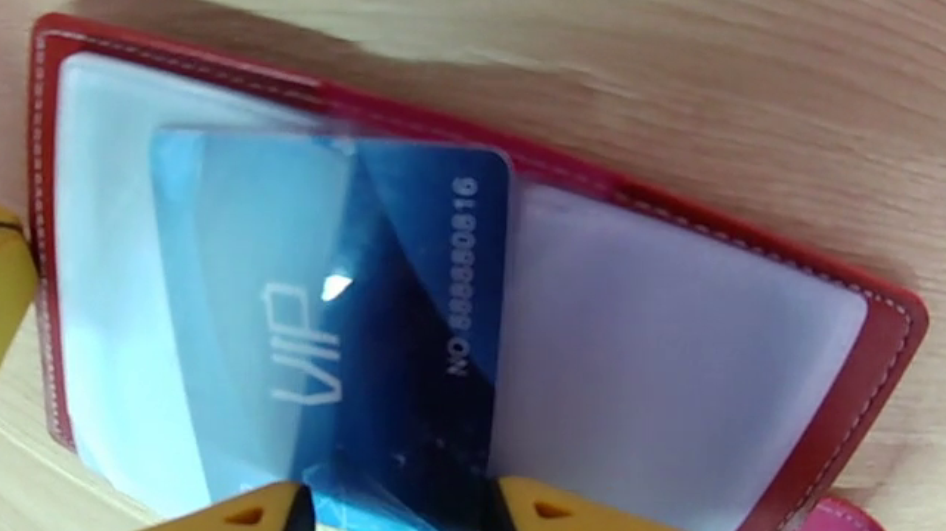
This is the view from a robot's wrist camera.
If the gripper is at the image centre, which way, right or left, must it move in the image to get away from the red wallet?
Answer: left
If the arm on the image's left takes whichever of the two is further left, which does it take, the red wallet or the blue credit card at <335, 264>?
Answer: the blue credit card
